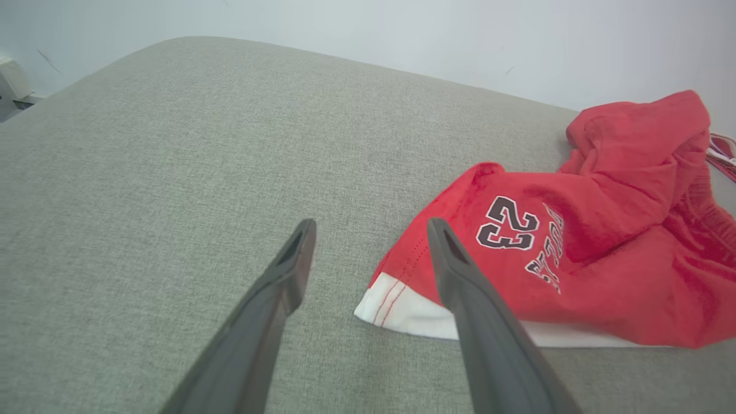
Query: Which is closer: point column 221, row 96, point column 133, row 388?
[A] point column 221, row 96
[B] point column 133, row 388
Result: B
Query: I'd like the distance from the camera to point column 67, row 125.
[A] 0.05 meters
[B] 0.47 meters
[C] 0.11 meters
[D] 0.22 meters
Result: D
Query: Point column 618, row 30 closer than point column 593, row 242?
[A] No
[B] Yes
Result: A
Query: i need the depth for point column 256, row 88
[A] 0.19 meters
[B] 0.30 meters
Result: B
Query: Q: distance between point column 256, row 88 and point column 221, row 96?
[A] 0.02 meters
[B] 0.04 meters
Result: B
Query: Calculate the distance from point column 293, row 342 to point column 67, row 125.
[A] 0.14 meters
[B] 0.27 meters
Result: B
